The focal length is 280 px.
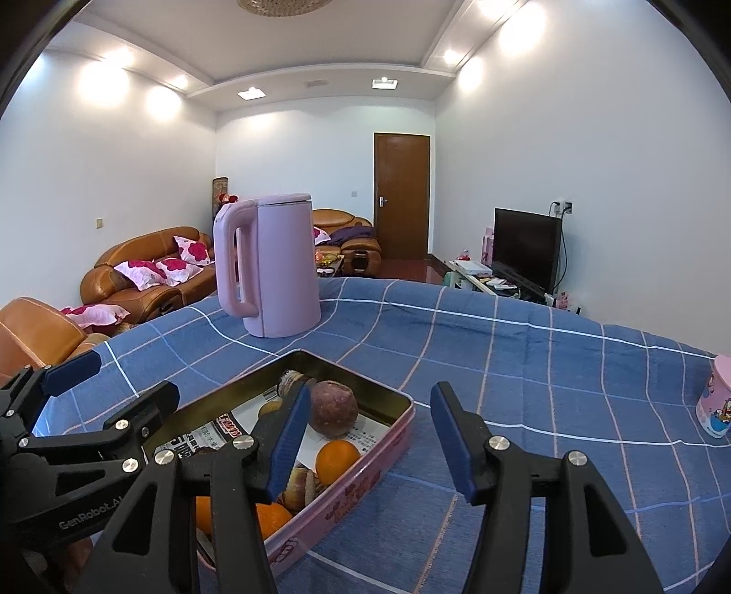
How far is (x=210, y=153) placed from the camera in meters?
3.432

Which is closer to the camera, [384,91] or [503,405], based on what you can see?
[503,405]

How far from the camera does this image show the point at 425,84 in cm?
287.6

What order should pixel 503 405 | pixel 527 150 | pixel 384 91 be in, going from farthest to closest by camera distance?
1. pixel 384 91
2. pixel 527 150
3. pixel 503 405

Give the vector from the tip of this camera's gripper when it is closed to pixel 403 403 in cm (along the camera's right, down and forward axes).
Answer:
(2.9, 3.9, 10.0)

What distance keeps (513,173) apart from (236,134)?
408.7 cm

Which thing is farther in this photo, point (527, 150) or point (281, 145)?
point (281, 145)

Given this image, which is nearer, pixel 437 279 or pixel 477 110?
pixel 477 110

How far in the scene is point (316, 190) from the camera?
3912 millimetres

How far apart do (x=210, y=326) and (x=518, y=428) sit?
46.4 cm

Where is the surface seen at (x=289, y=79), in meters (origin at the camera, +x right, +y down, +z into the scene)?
(-1.055, -3.141, 2.649)

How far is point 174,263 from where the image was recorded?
6.901 feet

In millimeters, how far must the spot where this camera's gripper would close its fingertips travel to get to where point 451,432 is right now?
53

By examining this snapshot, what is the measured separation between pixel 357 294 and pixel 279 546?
1.346 ft

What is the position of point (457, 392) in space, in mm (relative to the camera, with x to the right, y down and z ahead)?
(99, 87, 295)

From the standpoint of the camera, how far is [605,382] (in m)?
0.273

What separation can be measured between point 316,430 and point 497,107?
2.762m

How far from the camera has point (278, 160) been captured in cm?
370.4

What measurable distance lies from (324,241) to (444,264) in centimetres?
164.9

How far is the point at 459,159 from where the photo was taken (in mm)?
2878

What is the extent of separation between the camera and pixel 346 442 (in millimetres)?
197

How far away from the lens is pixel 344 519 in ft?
0.529

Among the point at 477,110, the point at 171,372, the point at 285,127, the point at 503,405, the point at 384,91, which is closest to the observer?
the point at 503,405

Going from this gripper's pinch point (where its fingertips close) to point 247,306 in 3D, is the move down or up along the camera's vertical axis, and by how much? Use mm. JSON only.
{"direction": "up", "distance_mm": 48}

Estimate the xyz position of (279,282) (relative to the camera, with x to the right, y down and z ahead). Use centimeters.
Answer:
(-13.0, -4.7, 39.4)

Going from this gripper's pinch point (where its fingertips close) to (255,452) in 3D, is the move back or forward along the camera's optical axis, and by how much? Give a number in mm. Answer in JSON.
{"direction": "back", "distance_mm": 60}

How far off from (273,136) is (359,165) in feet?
4.836
